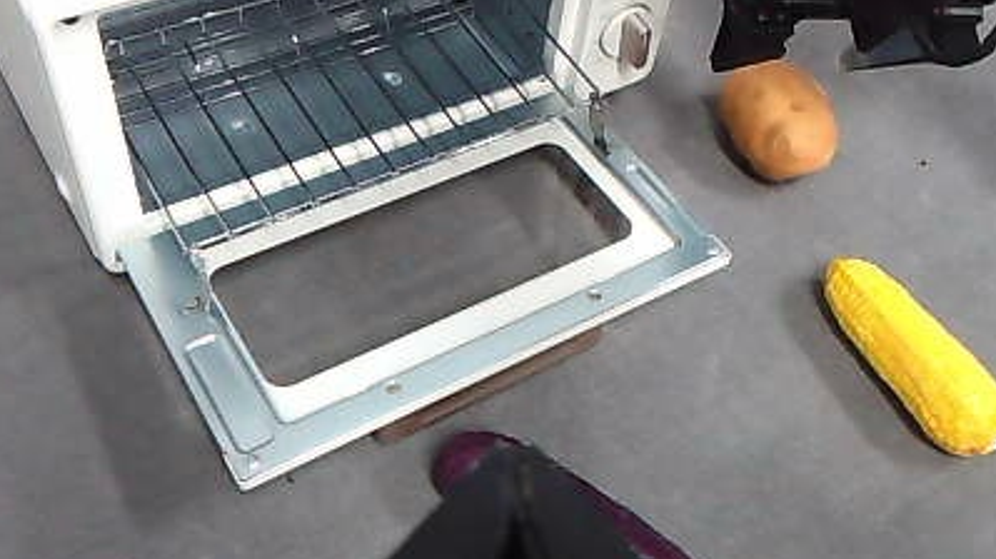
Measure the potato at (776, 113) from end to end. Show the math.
Real size ≈ 7.7 cm
Edge pixels: (759, 62), (797, 176)
Size in pixels = √((797 - 759)² + (176 - 62)²) = 120 px
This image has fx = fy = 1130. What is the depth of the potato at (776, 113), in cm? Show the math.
Depth = focal length · real size / size in pixels = 1130 · 7.7 / 120 = 72.5 cm
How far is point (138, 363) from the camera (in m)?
0.596
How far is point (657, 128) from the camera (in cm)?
74.5
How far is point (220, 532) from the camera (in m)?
0.543
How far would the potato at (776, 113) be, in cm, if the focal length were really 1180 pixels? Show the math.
Depth = focal length · real size / size in pixels = 1180 · 7.7 / 120 = 75.7 cm
